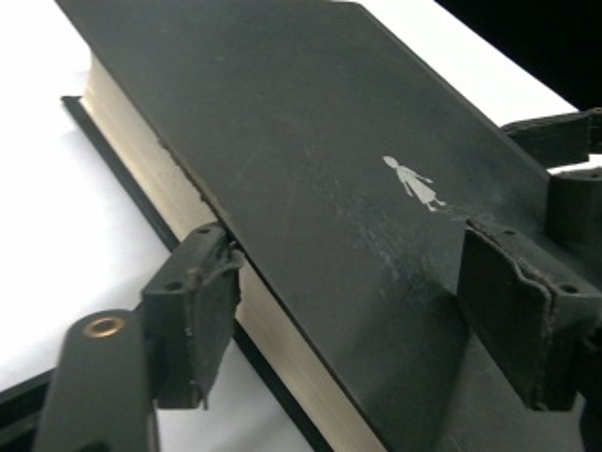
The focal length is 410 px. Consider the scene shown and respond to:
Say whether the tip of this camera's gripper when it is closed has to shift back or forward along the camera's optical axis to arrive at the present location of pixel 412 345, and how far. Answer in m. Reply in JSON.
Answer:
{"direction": "back", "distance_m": 0.029}

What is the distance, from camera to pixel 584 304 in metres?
0.06

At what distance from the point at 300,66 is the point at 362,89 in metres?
0.03

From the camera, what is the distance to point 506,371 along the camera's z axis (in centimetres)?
7.4

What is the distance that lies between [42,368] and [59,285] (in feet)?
0.07

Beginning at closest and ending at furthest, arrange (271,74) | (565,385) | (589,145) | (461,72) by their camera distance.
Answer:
(565,385), (271,74), (589,145), (461,72)

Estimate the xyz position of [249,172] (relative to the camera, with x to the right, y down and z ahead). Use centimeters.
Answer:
(-1.2, -1.3, 9.8)

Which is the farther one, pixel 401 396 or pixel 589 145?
pixel 589 145

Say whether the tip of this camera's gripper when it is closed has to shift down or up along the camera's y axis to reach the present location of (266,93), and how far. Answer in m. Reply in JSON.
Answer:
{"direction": "up", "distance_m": 0.048}

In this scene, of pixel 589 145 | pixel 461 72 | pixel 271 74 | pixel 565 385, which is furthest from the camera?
pixel 461 72

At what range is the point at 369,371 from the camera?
3.06 inches

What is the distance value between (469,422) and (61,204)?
127 mm

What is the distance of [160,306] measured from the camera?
0.07m

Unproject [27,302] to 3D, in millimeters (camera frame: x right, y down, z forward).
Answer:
(-72, 20, 108)

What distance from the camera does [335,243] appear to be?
94 mm

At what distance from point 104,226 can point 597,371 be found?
12.8cm

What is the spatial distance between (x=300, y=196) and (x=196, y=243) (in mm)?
29

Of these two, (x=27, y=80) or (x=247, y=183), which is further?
(x=27, y=80)

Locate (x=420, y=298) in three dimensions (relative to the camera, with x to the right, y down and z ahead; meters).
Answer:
(0.027, 0.017, 0.093)

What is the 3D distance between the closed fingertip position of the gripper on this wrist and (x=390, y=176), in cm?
2.7

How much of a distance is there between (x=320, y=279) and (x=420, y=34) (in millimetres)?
305

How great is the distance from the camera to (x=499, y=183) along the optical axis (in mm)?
150

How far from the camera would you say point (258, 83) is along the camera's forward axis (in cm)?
12.7

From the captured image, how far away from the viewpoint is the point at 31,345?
0.10 metres

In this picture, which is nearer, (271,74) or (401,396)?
(401,396)

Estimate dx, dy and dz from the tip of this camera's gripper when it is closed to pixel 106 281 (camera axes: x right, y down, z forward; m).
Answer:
(-0.068, 0.008, 0.005)

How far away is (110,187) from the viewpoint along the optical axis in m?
0.14
